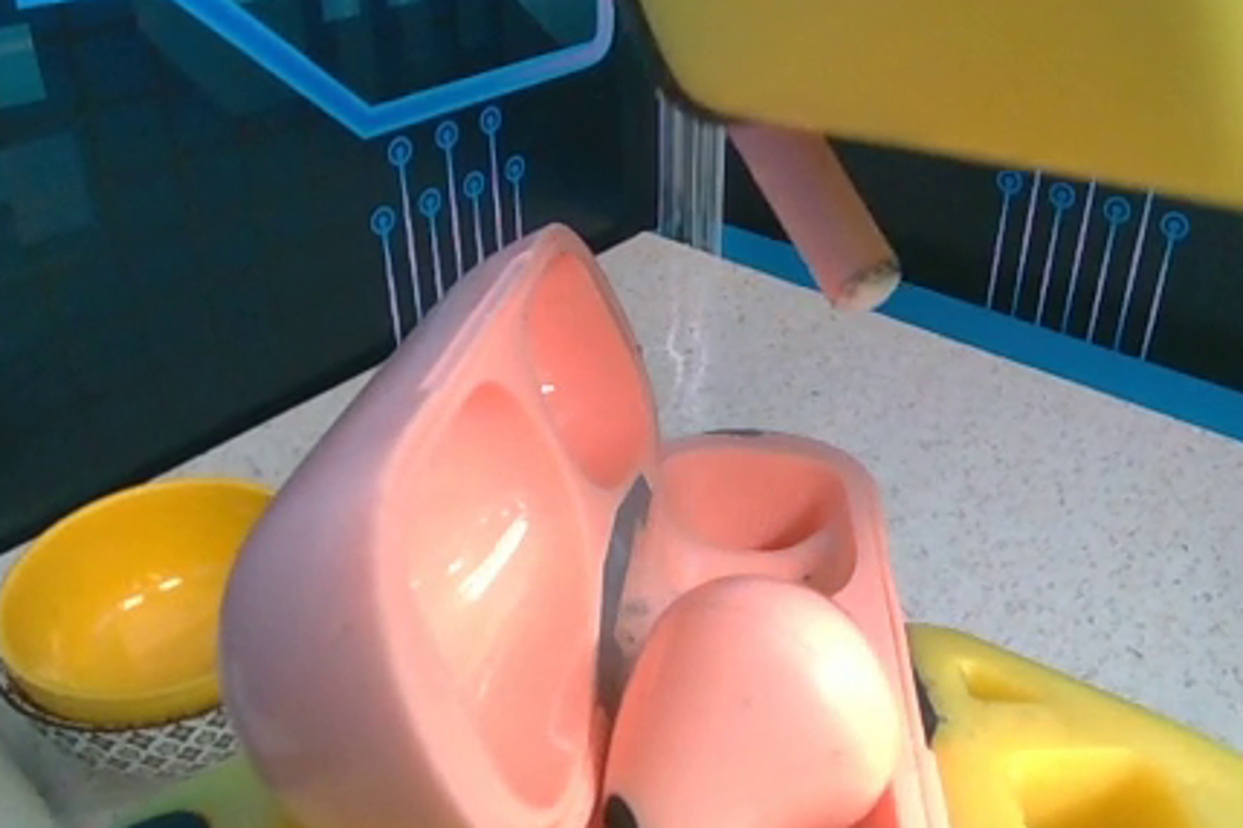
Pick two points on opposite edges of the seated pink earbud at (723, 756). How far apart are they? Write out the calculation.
Physical span: about 1.3 cm
Opposite edges: (617, 726), (878, 801)
Span in the image = sqrt((878 - 617)^2 + (801 - 726)^2) = 272 px
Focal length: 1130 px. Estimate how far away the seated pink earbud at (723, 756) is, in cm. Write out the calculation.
Distance = focal length * physical span / span in the image = 1130 * 1.3 / 272 = 5.4 cm
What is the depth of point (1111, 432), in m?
0.65
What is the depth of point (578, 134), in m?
0.80
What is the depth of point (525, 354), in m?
0.07
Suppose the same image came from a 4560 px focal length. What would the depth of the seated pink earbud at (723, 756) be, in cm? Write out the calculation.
Distance = focal length * physical span / span in the image = 4560 * 1.3 / 272 = 21.8 cm
